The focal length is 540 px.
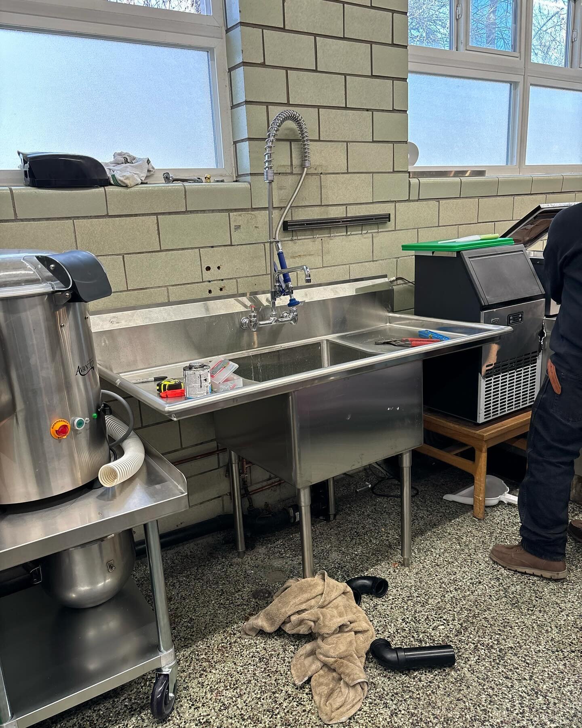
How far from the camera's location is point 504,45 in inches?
130

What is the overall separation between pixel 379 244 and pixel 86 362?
1.73m

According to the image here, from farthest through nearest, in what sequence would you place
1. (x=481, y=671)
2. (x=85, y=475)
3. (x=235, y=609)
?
1. (x=235, y=609)
2. (x=481, y=671)
3. (x=85, y=475)

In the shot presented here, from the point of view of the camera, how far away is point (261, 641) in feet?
5.78

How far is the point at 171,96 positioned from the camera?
220 centimetres

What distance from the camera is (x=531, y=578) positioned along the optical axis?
200cm

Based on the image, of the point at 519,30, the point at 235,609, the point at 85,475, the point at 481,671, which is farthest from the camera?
the point at 519,30

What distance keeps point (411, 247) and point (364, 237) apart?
0.83ft

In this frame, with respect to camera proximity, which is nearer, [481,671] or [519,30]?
[481,671]

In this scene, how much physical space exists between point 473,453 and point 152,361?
1.75 metres

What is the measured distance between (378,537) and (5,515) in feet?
4.98

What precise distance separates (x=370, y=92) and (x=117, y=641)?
2408 mm

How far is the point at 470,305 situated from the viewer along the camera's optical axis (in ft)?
7.40

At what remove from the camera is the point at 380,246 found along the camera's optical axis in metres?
2.68

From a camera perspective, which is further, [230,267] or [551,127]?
[551,127]

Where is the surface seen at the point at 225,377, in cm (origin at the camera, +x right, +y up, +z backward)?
(-20, -4, -166)

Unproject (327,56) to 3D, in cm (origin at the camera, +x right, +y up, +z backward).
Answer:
(16, 132, -233)

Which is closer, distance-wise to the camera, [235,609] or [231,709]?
[231,709]

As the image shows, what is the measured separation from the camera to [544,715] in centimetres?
144

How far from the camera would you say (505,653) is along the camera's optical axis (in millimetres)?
1648

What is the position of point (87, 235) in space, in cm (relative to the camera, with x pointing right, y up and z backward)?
(-71, 45, -191)

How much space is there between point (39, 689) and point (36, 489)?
0.53 m

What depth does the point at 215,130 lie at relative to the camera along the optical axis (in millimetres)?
2311
